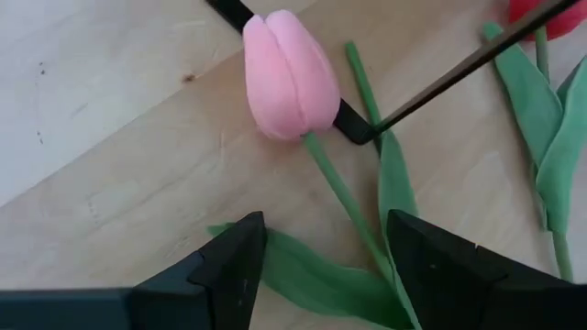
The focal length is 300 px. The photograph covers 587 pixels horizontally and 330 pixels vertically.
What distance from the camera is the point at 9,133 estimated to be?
9.1 cm

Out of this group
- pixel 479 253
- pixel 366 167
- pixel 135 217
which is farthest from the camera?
pixel 366 167

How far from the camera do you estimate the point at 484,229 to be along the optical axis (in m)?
0.121

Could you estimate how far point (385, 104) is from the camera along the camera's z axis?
12.2 centimetres

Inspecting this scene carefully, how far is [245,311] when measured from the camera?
0.082m

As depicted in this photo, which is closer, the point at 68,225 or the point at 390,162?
the point at 68,225

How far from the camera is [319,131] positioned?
0.103 meters

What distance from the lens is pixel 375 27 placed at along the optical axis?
0.128m

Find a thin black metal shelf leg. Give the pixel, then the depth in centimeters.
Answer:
(353, 124), 11.6 centimeters

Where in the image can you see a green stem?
(336, 183)

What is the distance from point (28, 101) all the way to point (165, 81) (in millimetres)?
42

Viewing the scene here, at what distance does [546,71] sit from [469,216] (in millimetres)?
88

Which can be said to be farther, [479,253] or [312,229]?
[312,229]

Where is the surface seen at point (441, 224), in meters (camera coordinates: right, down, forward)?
(0.058, 0.022, 0.117)

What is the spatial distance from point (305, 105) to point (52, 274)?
0.295 ft

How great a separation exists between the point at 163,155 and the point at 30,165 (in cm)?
3.9

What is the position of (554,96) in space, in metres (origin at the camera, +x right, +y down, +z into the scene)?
(0.119, -0.033, 0.135)

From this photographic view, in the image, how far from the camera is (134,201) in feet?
0.310

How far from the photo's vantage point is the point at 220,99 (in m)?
0.107
